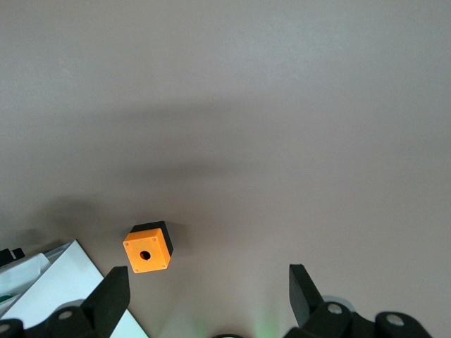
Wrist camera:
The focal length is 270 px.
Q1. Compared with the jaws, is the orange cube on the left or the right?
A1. left

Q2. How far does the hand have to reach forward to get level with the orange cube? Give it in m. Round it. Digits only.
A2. 0.36

